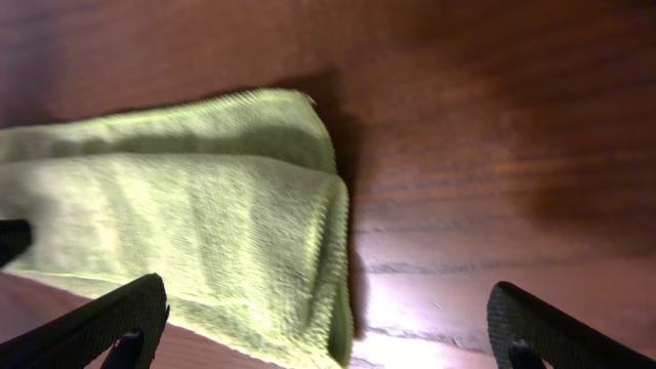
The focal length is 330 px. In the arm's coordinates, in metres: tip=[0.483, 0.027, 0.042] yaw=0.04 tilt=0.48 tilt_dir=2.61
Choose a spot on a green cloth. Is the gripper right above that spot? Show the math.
Green cloth: pixel (190, 193)
Going straight down, the gripper lands at: (374, 245)
Gap right in the picture ~ -0.087 m
Gap up in the picture ~ 0.019 m
Picture right, in the arm's axes = (cos(yaw), sin(yaw)) = (cos(0.04), sin(0.04)) = (0.999, 0.040)
Picture up, in the arm's axes = (-sin(yaw), cos(yaw)) = (-0.040, 0.999)
Move = gap right * picture right + gap up * picture up = -0.087 * (0.999, 0.040) + 0.019 * (-0.040, 0.999) = (-0.088, 0.016) m
Goal = tip + move = (0.483, 0.027) + (-0.088, 0.016) = (0.395, 0.043) m
Length of the move = sqrt((-0.088)**2 + 0.016**2) = 0.089 m
Lined up (within 0.02 m)? 0.089 >= 0.02, so no
